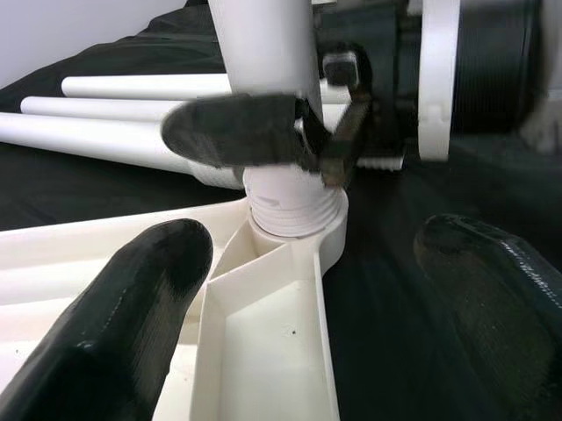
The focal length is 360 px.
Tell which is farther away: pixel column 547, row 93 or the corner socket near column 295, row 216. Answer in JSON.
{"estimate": "corner socket near column 295, row 216"}

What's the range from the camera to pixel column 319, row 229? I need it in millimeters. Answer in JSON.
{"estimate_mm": 177}

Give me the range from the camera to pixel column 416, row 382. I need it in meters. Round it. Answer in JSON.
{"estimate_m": 0.16}

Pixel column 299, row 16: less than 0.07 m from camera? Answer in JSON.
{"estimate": false}

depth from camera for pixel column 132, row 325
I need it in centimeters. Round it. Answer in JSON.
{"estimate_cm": 6}

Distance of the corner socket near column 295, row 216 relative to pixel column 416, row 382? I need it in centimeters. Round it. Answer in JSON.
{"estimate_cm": 9}

